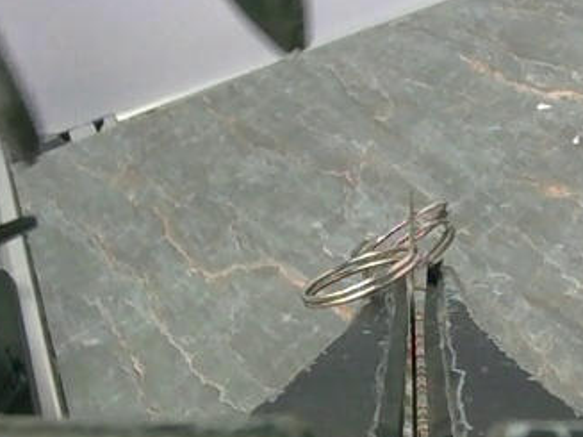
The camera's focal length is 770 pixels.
closest to lens, the surface at (172, 86) or the surface at (45, 338):
The surface at (45, 338)
distance between the surface at (188, 9) and the surface at (512, 239):
0.387 m
Euclidean distance the surface at (546, 200) to the surface at (468, 57):
0.186 m
nearer of the surface at (546, 200) and the surface at (102, 86):
The surface at (546, 200)
depth of the surface at (512, 239):
0.482 m
